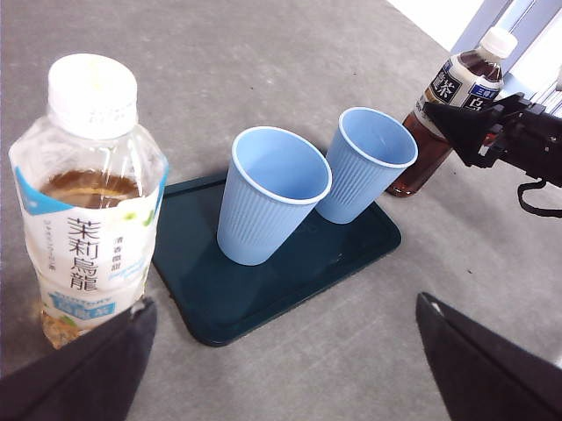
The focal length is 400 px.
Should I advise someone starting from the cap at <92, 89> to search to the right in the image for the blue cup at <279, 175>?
Yes
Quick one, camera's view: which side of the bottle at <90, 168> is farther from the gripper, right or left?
Left
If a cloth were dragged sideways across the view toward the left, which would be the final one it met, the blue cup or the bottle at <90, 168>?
The bottle
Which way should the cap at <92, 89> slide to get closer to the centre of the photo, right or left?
Right
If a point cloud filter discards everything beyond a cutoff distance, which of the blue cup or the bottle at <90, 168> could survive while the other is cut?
The bottle
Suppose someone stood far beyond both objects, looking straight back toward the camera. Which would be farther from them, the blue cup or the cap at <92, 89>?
The cap
